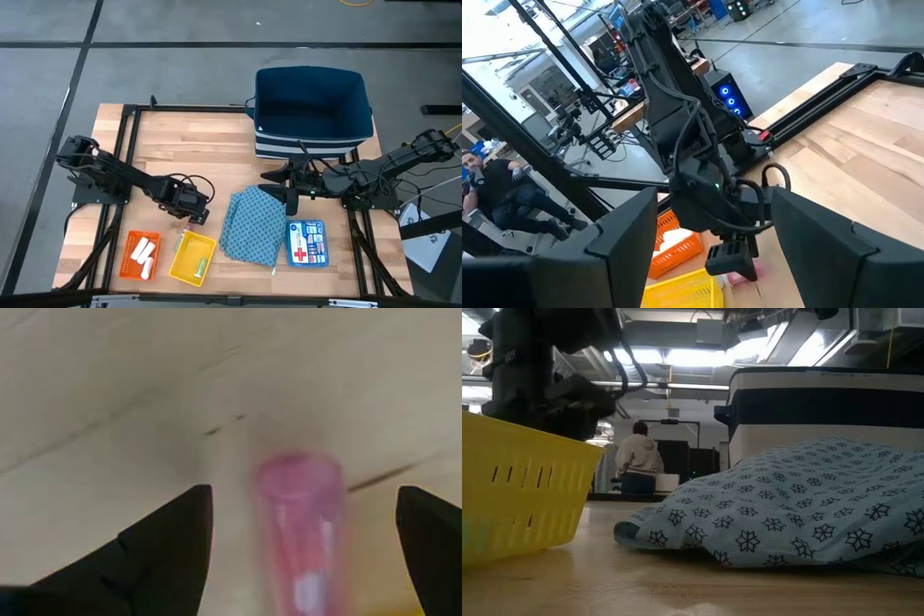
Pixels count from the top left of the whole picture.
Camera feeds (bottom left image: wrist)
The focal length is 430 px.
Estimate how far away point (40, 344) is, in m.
0.098
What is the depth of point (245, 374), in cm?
11.7
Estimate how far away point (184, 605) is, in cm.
8.3
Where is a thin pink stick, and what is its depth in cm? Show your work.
Location: (299, 543)
Edges: (270, 563), (344, 555)
Span in the image = √((344 − 270)² + (563 − 555)²) = 74 px
Real span ≈ 2.6 cm
Depth = focal length × real span / span in the image = 430 × 2.6 / 74 = 15.1 cm
